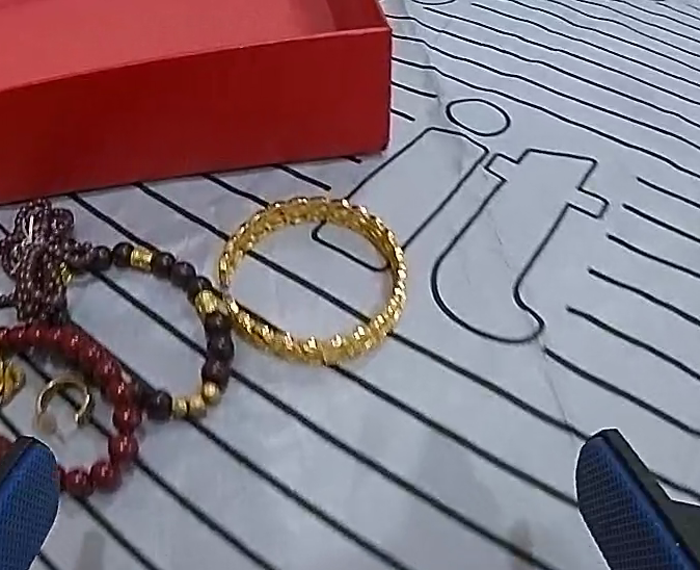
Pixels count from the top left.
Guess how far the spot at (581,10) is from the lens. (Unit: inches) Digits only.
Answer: 13
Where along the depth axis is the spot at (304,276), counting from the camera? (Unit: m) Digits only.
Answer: 0.20
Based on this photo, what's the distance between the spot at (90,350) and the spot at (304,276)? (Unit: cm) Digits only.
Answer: 7
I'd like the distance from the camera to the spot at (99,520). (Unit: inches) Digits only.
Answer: 6
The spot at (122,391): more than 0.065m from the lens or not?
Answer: Yes.
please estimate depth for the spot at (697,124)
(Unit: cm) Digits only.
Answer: 25
